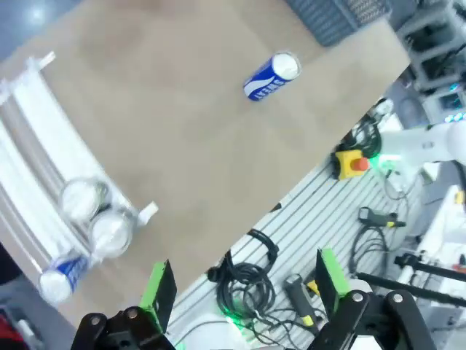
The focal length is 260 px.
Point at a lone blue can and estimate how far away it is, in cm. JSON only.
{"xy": [271, 76], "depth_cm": 39.7}
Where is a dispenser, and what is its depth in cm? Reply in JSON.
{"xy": [44, 138], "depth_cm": 38.1}
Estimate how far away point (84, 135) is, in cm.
41.2
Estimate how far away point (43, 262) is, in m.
0.377
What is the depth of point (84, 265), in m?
0.382
